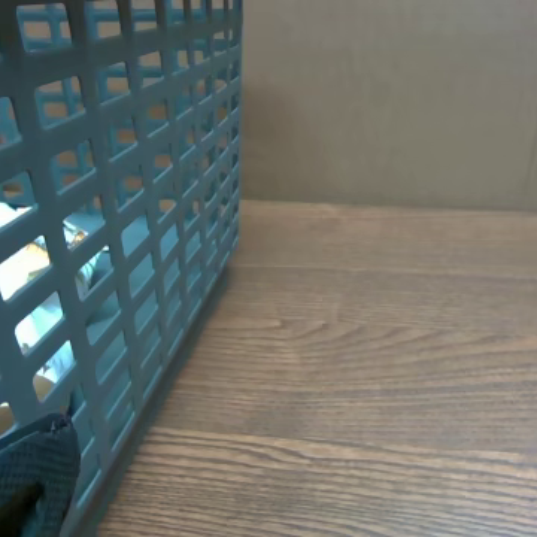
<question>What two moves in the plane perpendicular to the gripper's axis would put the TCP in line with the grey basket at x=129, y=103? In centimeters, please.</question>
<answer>It's 8.0 cm left and 4.6 cm up in the gripper's frame.</answer>
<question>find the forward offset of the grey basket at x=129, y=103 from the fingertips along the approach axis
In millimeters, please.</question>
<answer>About 136 mm.</answer>
